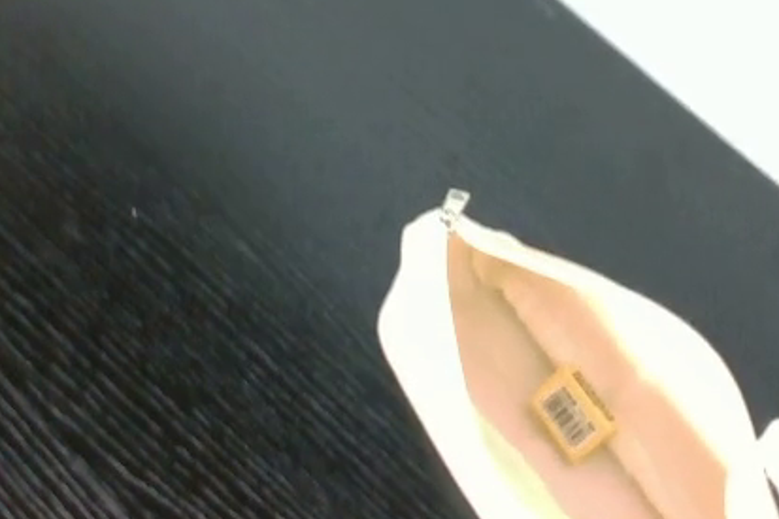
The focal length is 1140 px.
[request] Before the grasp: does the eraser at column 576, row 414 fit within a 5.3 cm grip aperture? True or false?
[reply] true
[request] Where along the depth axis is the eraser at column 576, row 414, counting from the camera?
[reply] 45.3 cm
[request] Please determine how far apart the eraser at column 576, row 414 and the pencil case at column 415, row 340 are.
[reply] 7.4 cm
